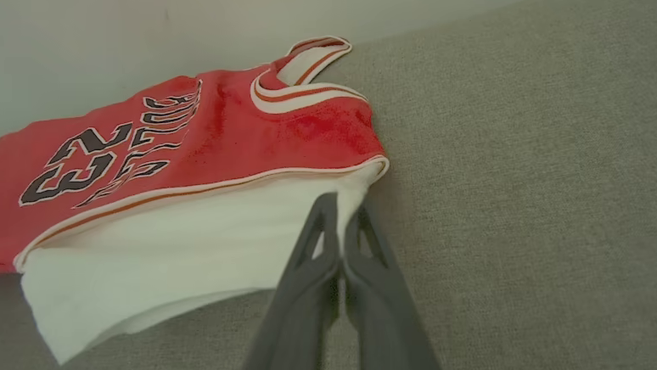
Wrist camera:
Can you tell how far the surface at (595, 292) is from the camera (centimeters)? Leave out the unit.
15.7

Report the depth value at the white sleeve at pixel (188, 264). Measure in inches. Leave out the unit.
6.4

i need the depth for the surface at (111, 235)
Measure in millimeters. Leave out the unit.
179

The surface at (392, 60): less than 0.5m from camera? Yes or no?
Yes.

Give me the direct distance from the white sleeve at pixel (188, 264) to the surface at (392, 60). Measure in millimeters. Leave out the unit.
201

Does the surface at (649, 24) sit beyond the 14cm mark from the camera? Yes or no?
Yes.

